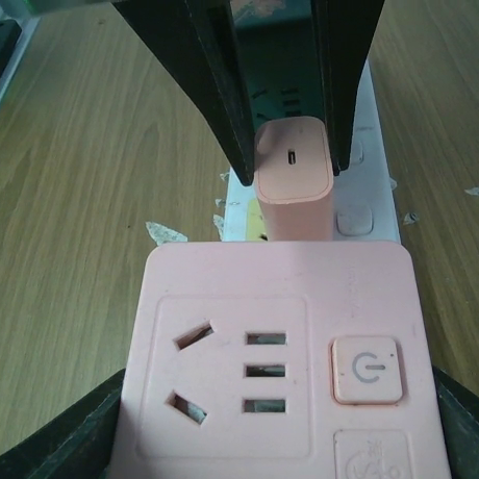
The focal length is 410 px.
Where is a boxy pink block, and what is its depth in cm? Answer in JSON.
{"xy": [222, 281], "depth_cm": 8.7}
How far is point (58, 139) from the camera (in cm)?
28.9
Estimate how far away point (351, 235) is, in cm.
17.3
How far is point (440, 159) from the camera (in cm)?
22.9
